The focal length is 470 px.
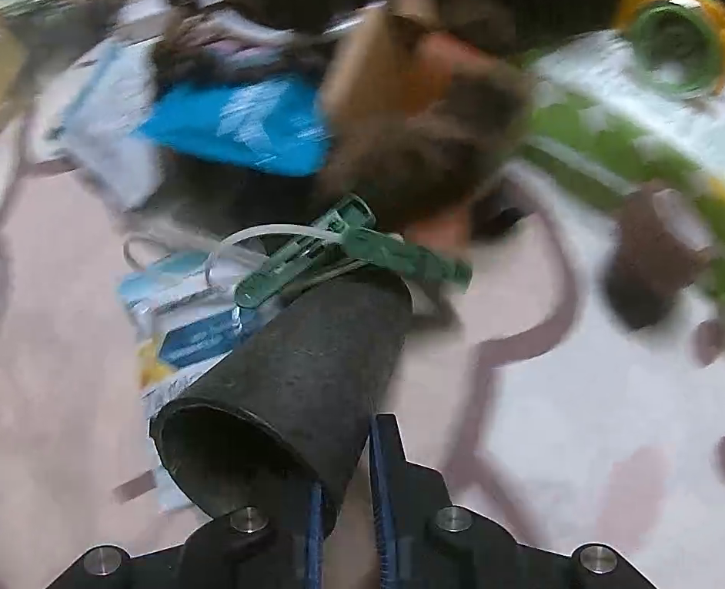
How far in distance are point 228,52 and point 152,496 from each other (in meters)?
0.166

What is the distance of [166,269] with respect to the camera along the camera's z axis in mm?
190

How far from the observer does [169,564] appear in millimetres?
69

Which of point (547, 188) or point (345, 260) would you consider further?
point (547, 188)

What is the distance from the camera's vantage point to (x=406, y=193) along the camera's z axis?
167 millimetres

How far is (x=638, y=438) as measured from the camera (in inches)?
6.29

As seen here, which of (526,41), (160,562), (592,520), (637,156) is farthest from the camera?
(526,41)

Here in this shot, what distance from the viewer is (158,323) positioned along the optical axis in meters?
0.178

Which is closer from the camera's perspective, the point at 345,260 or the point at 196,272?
the point at 345,260

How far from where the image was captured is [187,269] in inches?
7.40

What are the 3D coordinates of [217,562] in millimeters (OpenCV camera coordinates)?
(-23, 44, 66)

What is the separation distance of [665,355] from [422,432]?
0.373ft

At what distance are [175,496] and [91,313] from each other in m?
0.091

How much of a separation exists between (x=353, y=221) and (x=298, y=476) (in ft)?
0.297

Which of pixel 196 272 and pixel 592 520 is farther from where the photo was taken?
pixel 196 272

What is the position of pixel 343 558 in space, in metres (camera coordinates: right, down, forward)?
(-0.006, 0.089, 0.144)

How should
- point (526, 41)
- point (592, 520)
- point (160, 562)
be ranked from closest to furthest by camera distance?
point (160, 562), point (592, 520), point (526, 41)

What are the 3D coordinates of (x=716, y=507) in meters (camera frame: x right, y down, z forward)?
(0.149, 0.087, 0.143)

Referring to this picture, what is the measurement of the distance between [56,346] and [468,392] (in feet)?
0.578

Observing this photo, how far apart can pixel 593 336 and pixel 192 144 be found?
0.171 metres

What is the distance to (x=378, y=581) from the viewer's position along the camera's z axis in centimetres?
14.0

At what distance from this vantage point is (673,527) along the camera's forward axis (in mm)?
142

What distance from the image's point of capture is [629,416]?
0.539 ft
